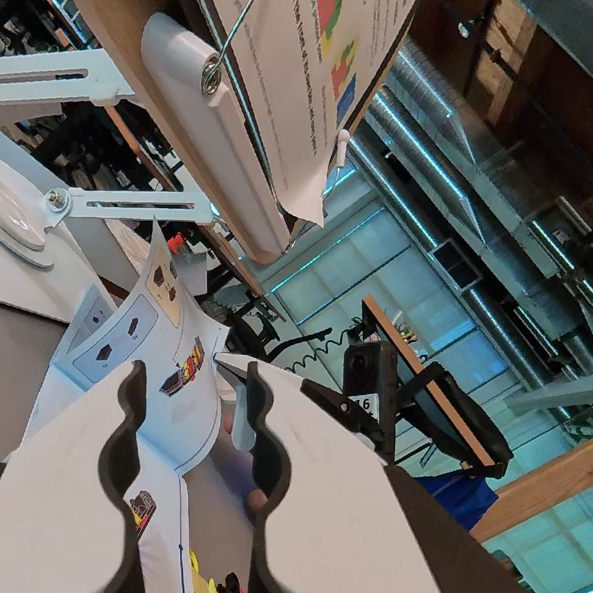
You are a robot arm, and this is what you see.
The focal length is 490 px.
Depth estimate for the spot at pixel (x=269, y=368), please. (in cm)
12.5 cm
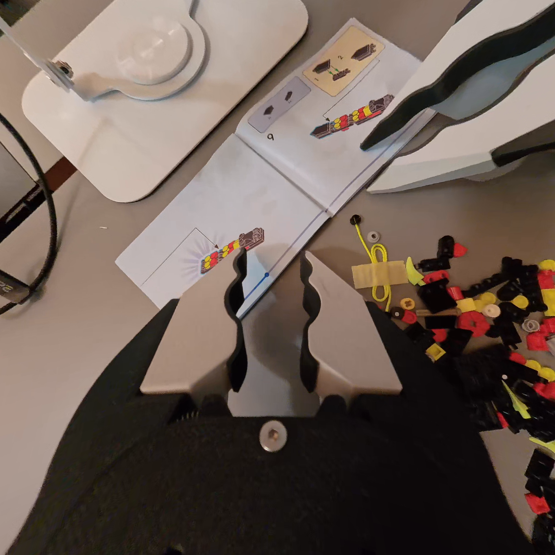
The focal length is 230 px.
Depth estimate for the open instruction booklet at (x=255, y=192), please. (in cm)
17.2 cm
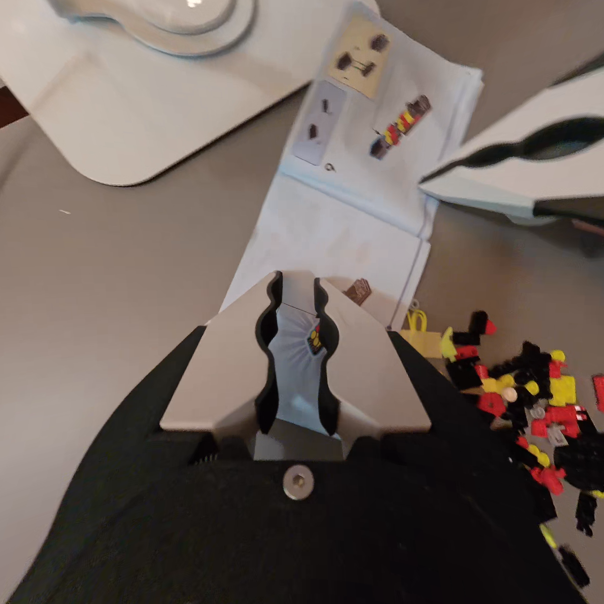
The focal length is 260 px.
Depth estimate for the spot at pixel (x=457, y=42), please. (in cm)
19.4 cm
